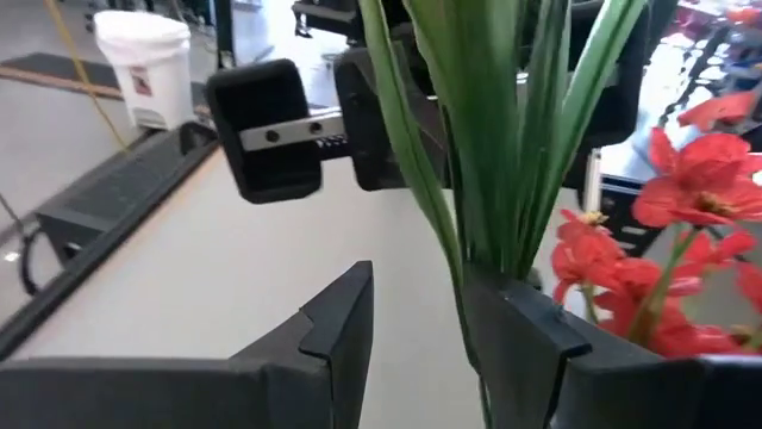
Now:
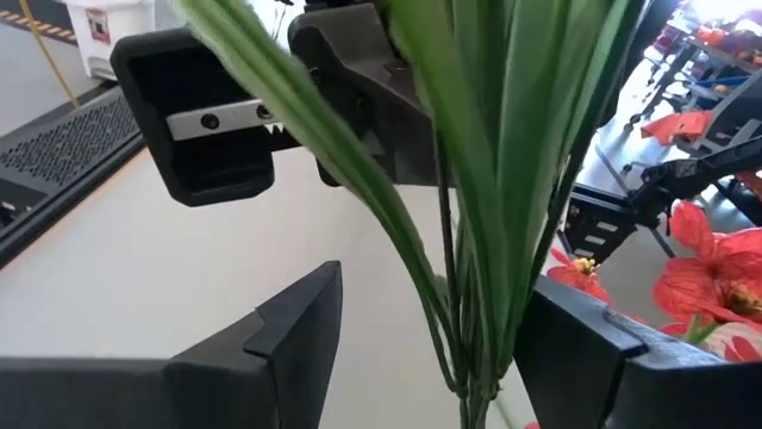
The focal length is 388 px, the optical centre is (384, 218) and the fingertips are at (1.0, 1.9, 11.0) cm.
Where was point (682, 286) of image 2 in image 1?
[659, 201]
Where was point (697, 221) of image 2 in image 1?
[665, 144]
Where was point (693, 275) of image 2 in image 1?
[667, 191]
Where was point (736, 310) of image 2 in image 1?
[706, 213]
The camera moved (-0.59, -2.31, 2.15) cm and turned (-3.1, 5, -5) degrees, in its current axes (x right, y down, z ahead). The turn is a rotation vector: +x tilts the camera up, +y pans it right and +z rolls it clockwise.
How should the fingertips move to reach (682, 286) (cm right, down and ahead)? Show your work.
Same point in image 1: (659, 201)
Lens distortion: small
Without the rotation = (659, 201) rotated by (3.1, -5, 5) degrees = (613, 203)
Disparity in y = 203 - 286 = -83 px
Pixels from centre = 203 - 218 = -15 px
Depth = (focal length · move down - pixels from centre · move ahead) / disparity = (388 · (-2.31) - (-15) · 2.15) / (-83) = (-896.28 - (-32.25)) / (-83) = -864.03 / (-83) = 10.4 cm
Right of the camera = (x - centre x) · depth / focal length = (682 - 384) · 10.4 / 388 = 8.0 cm
Down from the camera = (y - centre y) · depth / focal length = (286 - 218) · 10.4 / 388 = 1.8 cm
Offset = (right, down, depth) - fingertips = (8.0, 1.8, 10.4) - (1.0, 1.9, 11.0) = (7.0, -0.1, -0.6) cm
Would closing now pinch that exact spot? no
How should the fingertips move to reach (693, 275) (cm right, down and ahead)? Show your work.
Same point in image 1: (667, 191)
Lens distortion: small
Without the rotation = (667, 191) rotated by (3.1, -5, 5) degrees = (621, 194)
Disparity in y = 194 - 275 = -81 px
Pixels from centre = 194 - 218 = -24 px
Depth = (focal length · move down - pixels from centre · move ahead) / disparity = (388 · (-2.31) - (-24) · 2.15) / (-81) = (-896.28 - (-51.6)) / (-81) = -844.68 / (-81) = 10.4 cm
Right of the camera = (x - centre x) · depth / focal length = (693 - 384) · 10.4 / 388 = 8.3 cm
Down from the camera = (y - centre y) · depth / focal length = (275 - 218) · 10.4 / 388 = 1.5 cm
Offset = (right, down, depth) - fingertips = (8.3, 1.5, 10.4) - (1.0, 1.9, 11.0) = (7.3, -0.4, -0.6) cm
Would closing now pinch that exact spot? no
